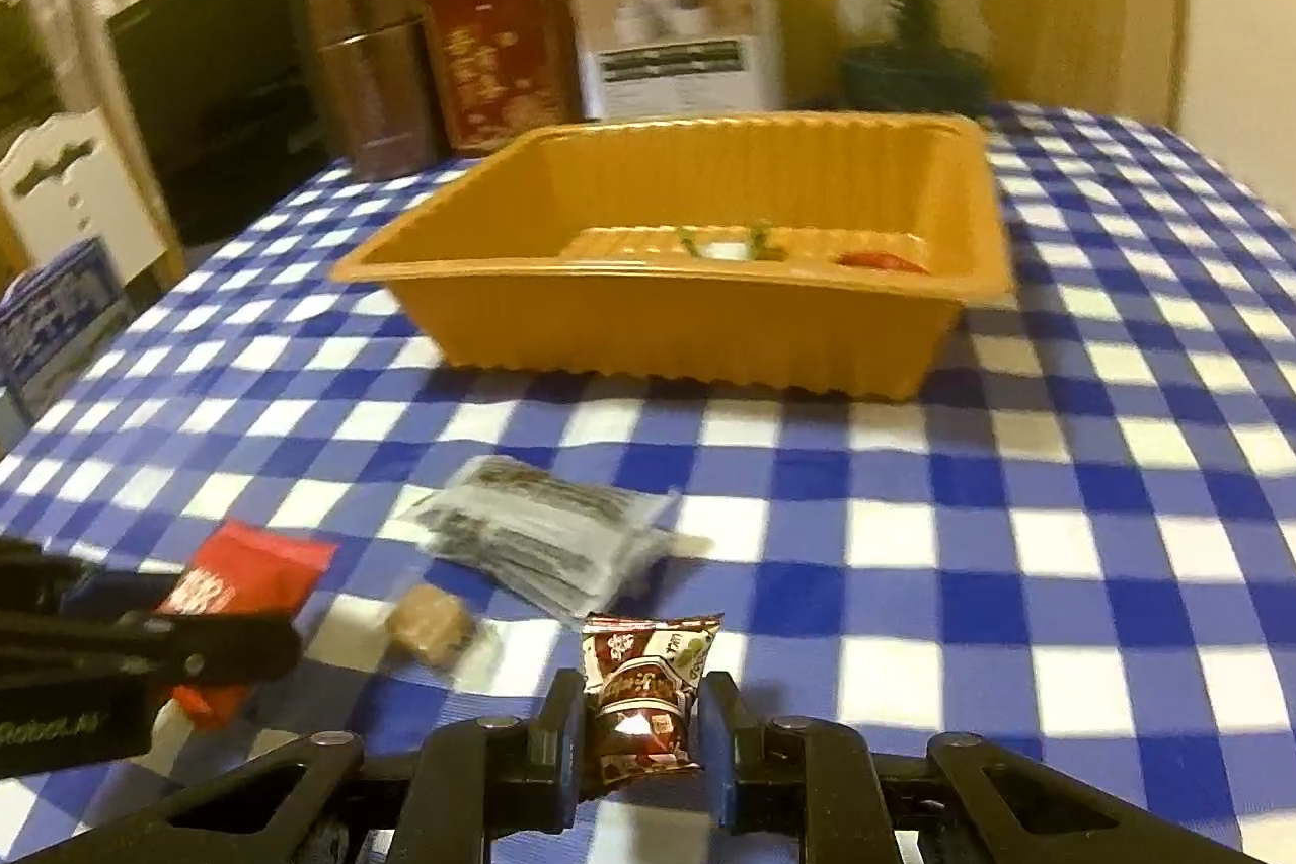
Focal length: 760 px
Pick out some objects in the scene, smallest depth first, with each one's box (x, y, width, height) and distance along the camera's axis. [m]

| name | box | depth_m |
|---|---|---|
| clear plastic packet | [403, 456, 271, 127] | 0.217 |
| small brown candy | [387, 583, 88, 87] | 0.217 |
| clear plastic packet | [428, 526, 243, 95] | 0.222 |
| clear plastic packet | [428, 514, 197, 77] | 0.243 |
| orange plastic basket | [333, 114, 680, 284] | 0.384 |

